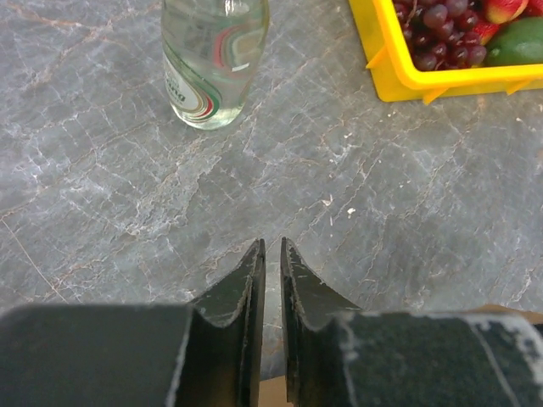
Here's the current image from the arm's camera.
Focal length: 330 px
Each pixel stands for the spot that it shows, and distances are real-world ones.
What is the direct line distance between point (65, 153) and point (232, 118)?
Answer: ~0.133 metres
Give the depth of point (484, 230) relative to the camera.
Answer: ~0.350 metres
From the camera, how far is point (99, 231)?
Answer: ~0.251 metres
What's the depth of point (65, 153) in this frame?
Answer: ~0.256 metres
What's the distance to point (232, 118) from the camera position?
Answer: ~0.280 metres
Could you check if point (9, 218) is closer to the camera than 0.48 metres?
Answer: Yes
